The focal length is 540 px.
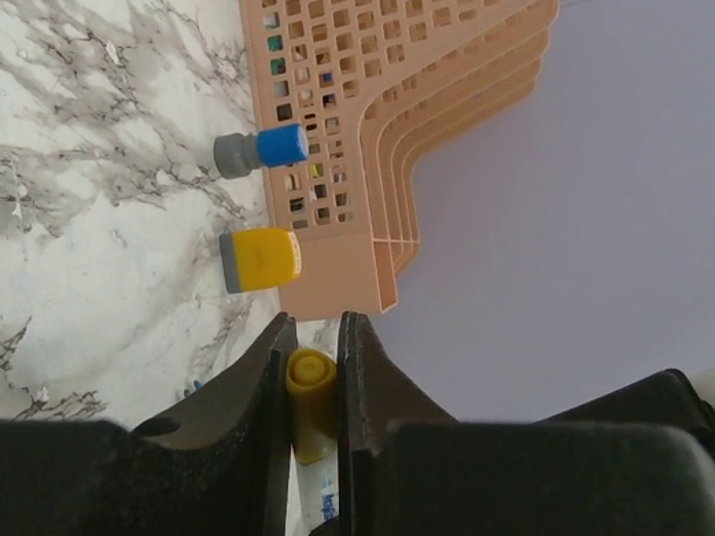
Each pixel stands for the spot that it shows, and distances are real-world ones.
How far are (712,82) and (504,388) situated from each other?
0.48 metres

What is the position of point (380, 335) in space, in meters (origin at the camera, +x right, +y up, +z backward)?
(0.034, -0.100, -0.804)

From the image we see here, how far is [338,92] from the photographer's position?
45.5 centimetres

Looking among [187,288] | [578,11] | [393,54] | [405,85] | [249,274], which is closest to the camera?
[187,288]

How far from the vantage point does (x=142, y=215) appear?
0.29 metres

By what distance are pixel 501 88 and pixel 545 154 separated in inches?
5.58

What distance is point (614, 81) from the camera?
717 millimetres

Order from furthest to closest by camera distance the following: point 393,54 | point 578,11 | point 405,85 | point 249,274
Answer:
point 578,11 → point 405,85 → point 393,54 → point 249,274

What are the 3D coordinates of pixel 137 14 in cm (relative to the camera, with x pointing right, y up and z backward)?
(-13.1, 15.2, -31.3)

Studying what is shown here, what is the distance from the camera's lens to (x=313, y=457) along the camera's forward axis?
0.13 m

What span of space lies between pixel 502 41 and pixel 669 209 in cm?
37.0

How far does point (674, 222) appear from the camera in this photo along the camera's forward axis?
70.6cm

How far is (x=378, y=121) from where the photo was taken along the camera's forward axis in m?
0.53

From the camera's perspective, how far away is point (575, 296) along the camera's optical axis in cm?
73.9

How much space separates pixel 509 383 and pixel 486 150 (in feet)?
1.08

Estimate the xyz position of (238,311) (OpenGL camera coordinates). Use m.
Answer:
(-0.087, -0.032, -0.391)

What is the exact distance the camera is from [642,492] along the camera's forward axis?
0.03 m

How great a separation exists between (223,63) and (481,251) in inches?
18.39

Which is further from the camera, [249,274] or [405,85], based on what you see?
[405,85]

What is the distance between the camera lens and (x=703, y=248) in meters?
0.70

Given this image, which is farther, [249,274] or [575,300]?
[575,300]

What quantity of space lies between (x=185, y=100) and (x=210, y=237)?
94 millimetres
